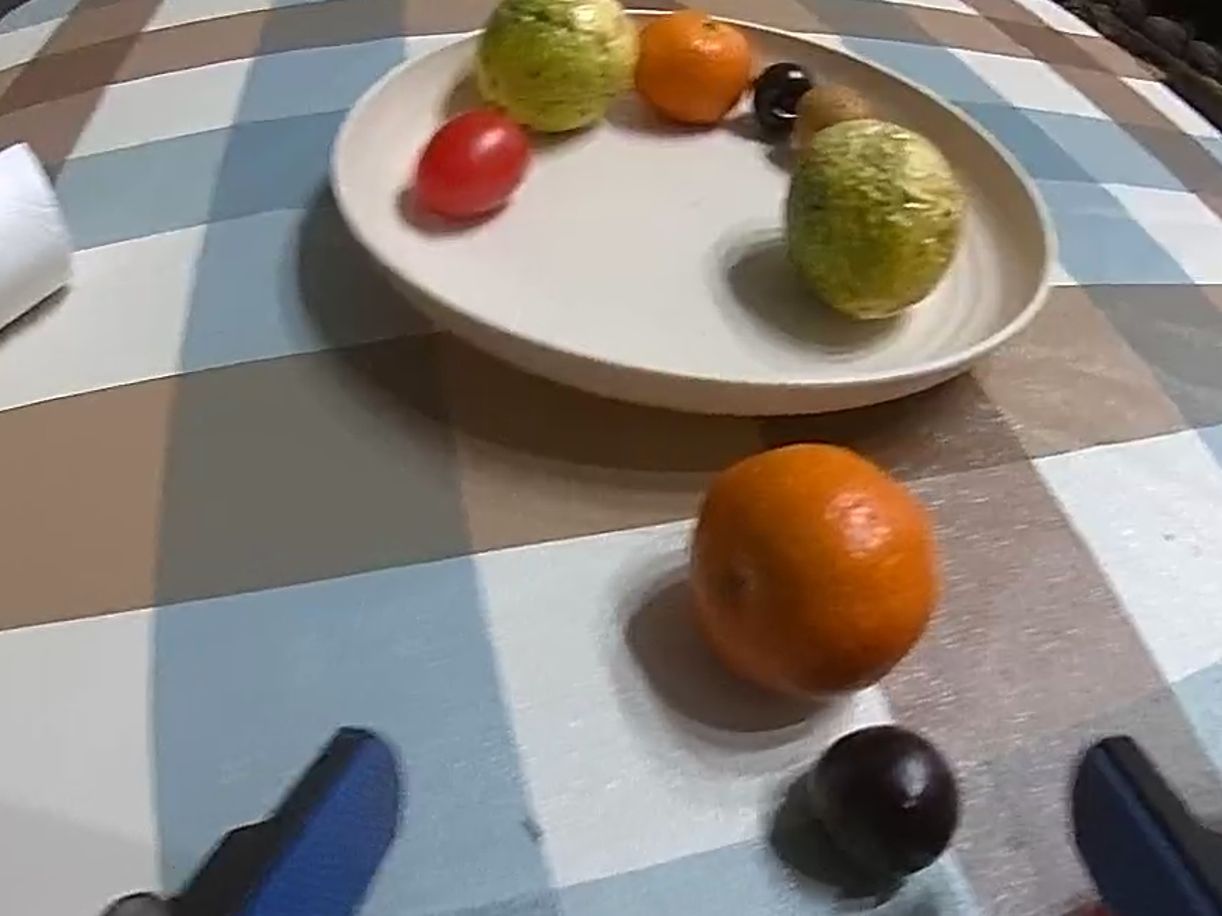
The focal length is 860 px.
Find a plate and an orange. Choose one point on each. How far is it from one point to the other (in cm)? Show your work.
Plate: pixel (635, 269), depth ≈ 24.4 cm
Orange: pixel (814, 558), depth ≈ 14.5 cm
Offset across the image ≈ 8.8 cm
Depth offset = 24.4 − 14.5 = 9.9 cm
Distance = √(offset across the image² + depth offset²) = √(8.8² + 9.9²) = 13.2 cm
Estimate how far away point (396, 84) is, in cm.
25.0
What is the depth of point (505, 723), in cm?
15.7
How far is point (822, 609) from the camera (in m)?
0.145
